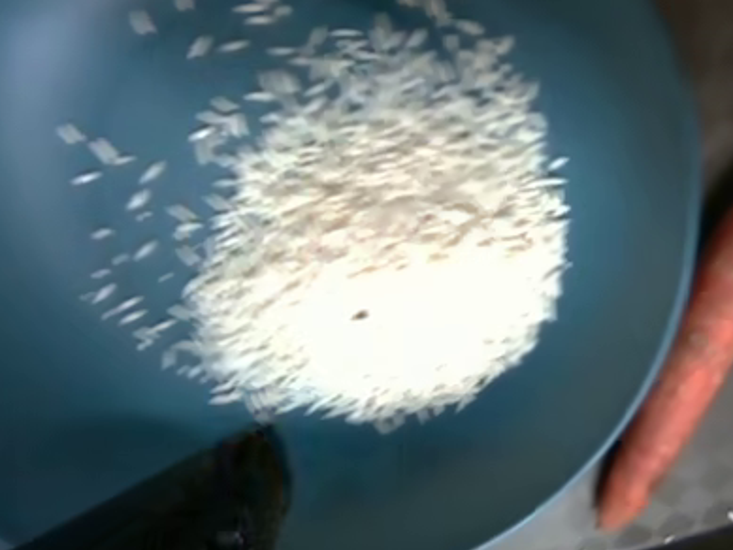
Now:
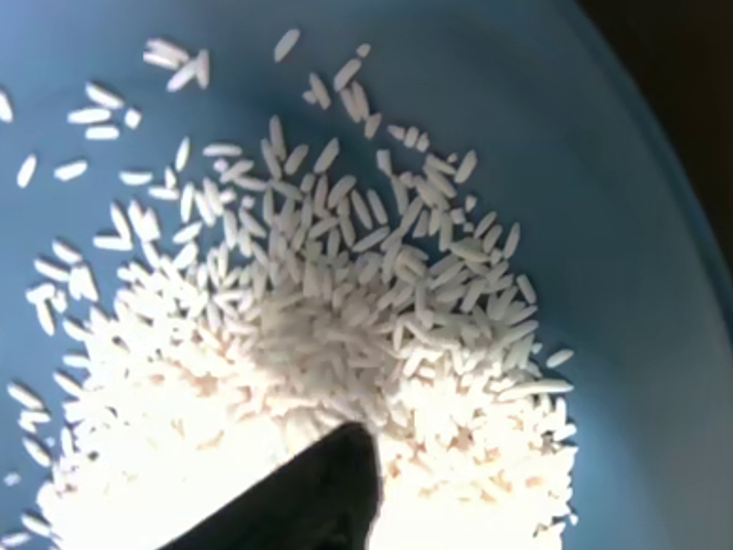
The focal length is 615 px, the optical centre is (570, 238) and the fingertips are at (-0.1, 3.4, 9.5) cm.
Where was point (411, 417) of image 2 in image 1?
[471, 199]
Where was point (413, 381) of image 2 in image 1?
[471, 178]
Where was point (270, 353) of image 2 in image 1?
[378, 164]
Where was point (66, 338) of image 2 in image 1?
[217, 167]
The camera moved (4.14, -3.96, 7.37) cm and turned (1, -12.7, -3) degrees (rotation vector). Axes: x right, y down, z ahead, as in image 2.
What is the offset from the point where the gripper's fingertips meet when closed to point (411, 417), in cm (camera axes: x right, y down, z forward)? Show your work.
In image 1: (471, 199)
Lens distortion: small
Corrected for the turn = (471, 199) rotated by (-1, 12.7, 3) degrees = (610, 209)
Disparity in y = 209 - 417 = -208 px
Pixels from centre = 209 - 238 = -29 px
Depth = (focal length * move down - pixels from centre * move ahead) / disparity = (615 * (-3.96) - (-29) * 7.37) / (-208) = (-2435.4 - (-213.73)) / (-208) = -2221.67 / (-208) = 10.7 cm
Right of the camera = (x - centre x) * depth / focal length = (411 - 570) * 10.7 / 615 = -2.8 cm
Down from the camera = (y - centre y) * depth / focal length = (417 - 238) * 10.7 / 615 = 3.1 cm
Offset = (right, down, depth) - fingertips = (-2.8, 3.1, 10.7) - (-0.1, 3.4, 9.5) = (-2.7, -0.3, 1.2) cm
Between the fingers? maybe
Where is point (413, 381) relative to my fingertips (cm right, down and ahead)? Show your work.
In image 1: (471, 178)
Lens distortion: small
Corrected for the turn = (471, 178) rotated by (-1, 12.7, 3) degrees = (611, 188)
Disparity in x = 611 - 413 = 198 px
Pixels from centre = 611 - 570 = 41 px
Depth = (focal length * move right - pixels from centre * move ahead) / disparity = (615 * 4.14 - 41 * 7.37) / 198 = (2546.1 - 302.17) / 198 = 2243.93 / 198 = 11.3 cm
Right of the camera = (x - centre x) * depth / focal length = (413 - 570) * 11.3 / 615 = -2.9 cm
Down from the camera = (y - centre y) * depth / focal length = (381 - 238) * 11.3 / 615 = 2.6 cm
Offset = (right, down, depth) - fingertips = (-2.9, 2.6, 11.3) - (-0.1, 3.4, 9.5) = (-2.8, -0.8, 1.8) cm
Between the fingers? no
